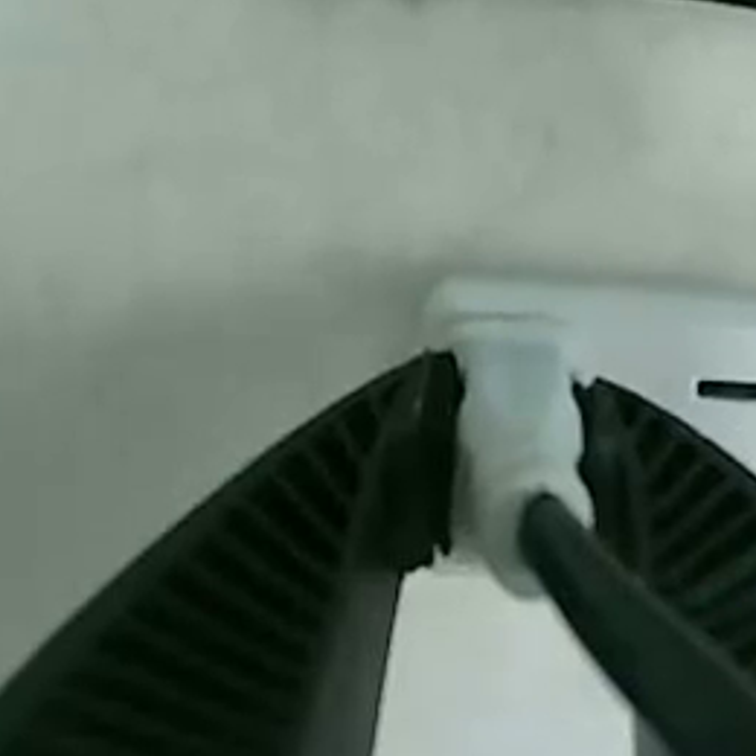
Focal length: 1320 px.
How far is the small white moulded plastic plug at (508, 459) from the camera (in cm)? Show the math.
Real size: about 1.2 cm
Edge pixels: (457, 460), (579, 458)
Apparent size = sqrt((579 - 457)^2 + (460 - 458)^2) = 122 px
Distance = focal length * real size / apparent size = 1320 * 1.2 / 122 = 13.0 cm
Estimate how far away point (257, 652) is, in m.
0.095
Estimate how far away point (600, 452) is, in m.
0.122
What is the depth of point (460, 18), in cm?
16.0
